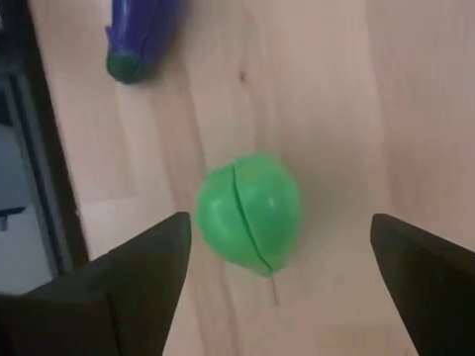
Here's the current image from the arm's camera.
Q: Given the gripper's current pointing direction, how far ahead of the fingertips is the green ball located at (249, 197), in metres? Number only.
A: 0.026
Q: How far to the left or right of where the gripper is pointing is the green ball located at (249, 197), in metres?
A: 0.013 left
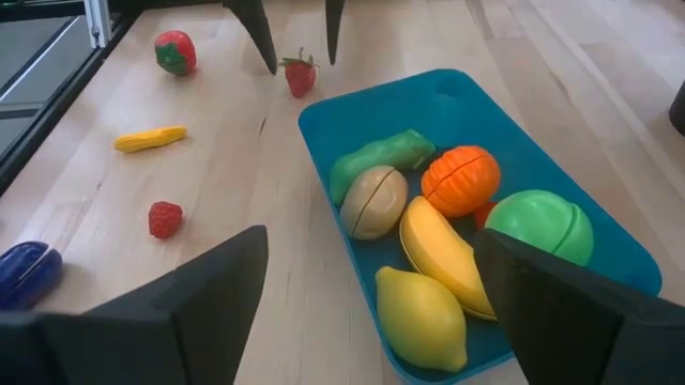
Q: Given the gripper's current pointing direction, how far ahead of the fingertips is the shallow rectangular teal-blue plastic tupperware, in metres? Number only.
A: 0.177
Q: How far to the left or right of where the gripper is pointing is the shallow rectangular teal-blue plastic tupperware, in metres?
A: 0.062 right
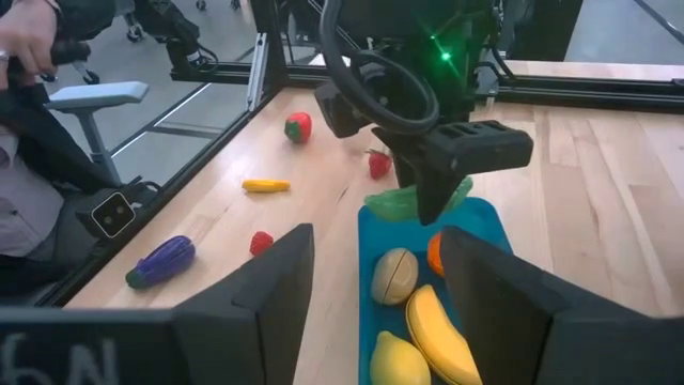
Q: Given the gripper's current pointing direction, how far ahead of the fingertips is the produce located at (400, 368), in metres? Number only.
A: 0.094
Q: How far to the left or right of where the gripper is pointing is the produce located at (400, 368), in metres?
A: 0.032 right
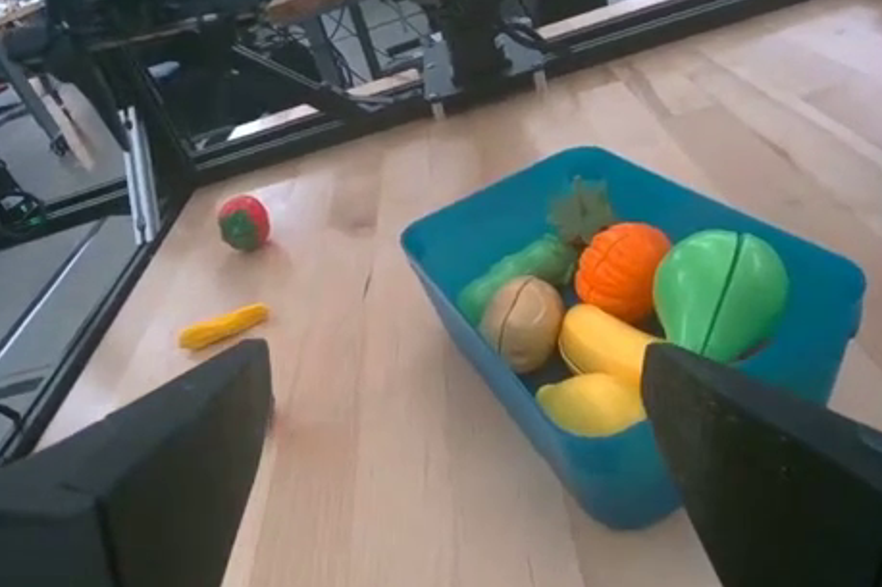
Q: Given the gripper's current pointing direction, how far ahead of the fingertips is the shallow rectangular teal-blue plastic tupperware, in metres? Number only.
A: 0.079
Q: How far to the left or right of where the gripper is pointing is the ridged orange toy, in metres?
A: 0.094 right
